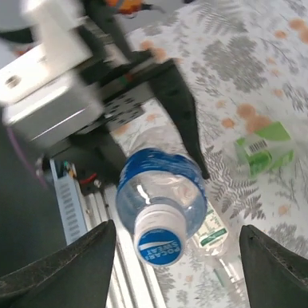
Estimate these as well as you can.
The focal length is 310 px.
> Hey, is the white-labelled bottle at (211, 235) within 7.5 inches of your fingertips right now? Return a boolean.
False
